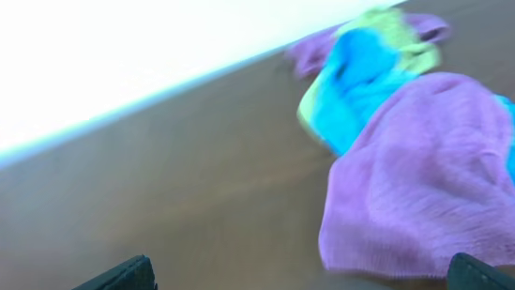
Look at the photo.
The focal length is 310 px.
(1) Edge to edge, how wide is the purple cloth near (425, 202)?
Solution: Around 14.4cm, I'd say.
